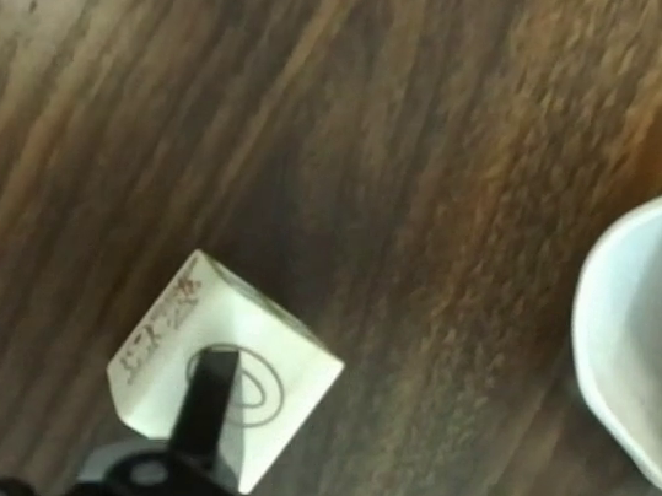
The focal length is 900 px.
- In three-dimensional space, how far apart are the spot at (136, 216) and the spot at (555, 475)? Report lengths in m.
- Around 0.122 m
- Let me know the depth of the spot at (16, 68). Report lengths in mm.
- Around 170 mm
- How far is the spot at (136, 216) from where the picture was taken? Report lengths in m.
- Around 0.182 m
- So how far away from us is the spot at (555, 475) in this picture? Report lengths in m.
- Around 0.225 m
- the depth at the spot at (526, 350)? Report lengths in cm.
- Around 21.6 cm
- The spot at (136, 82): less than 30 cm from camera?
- Yes
